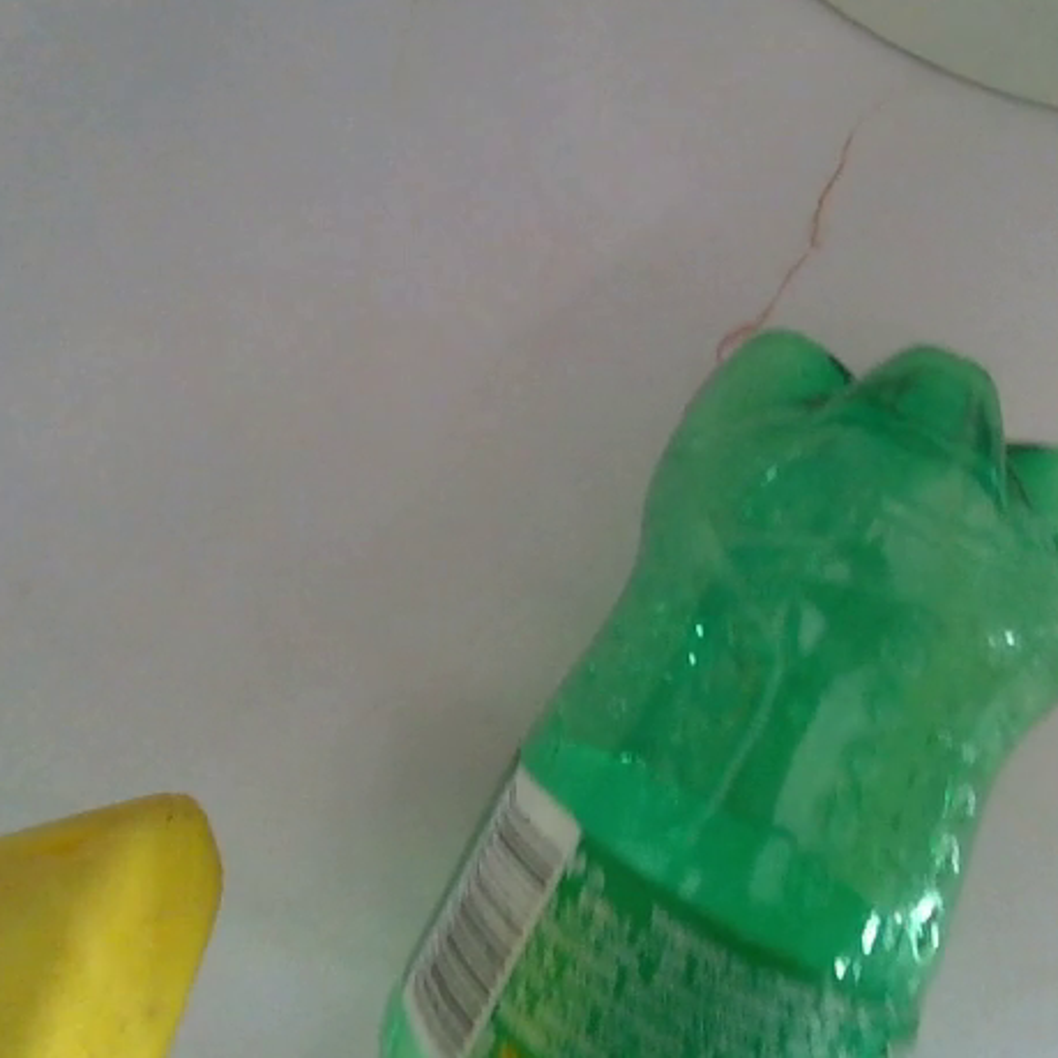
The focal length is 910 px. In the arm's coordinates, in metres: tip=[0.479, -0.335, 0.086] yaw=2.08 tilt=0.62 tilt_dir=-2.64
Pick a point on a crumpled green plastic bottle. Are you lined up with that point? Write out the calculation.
Crumpled green plastic bottle: pixel (837, 664)
Where the gripper would land, going straight down: (666, 837)
Error right in the picture ~ 0.019 m
Error up in the picture ~ 0.018 m
Picture right, in the arm's axes = (cos(yaw), sin(yaw)) = (cos(2.08), sin(2.08)) = (-0.487, 0.873)
Picture up, in the arm's axes = (-sin(yaw), cos(yaw)) = (-0.873, -0.487)
Move = error right * picture right + error up * picture up = 0.019 * (-0.487, 0.873) + 0.018 * (-0.873, -0.487) = (-0.025, 0.008) m
Target = tip + move = (0.479, -0.335) + (-0.025, 0.008) = (0.454, -0.327) m
Length of the move = sqrt((-0.025)**2 + 0.008**2) = 0.026 m
Lined up (within 0.02 m)? 0.026 >= 0.02, so no
